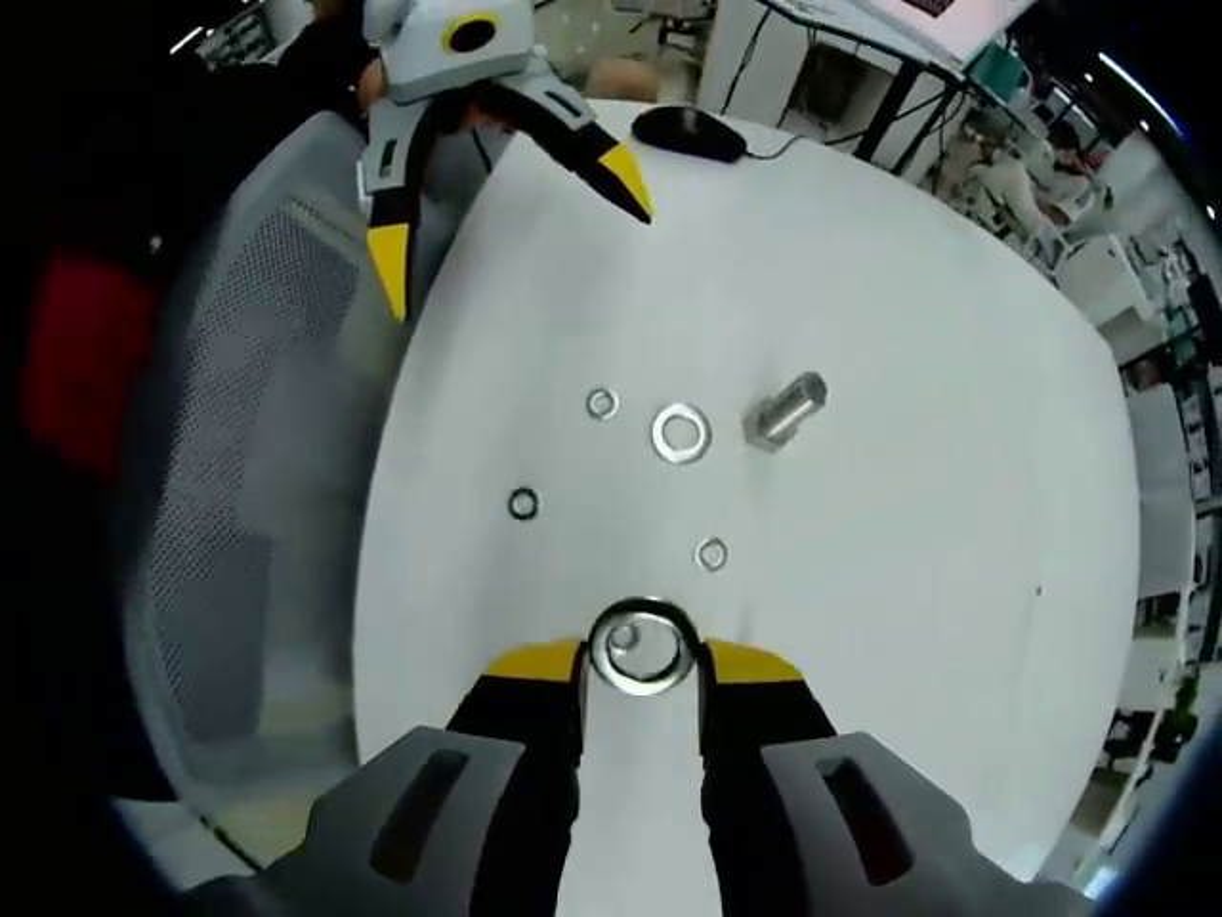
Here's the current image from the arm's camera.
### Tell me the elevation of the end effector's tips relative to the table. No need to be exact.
9 cm

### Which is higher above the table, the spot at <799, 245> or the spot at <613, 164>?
The spot at <613, 164>

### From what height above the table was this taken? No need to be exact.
23 cm

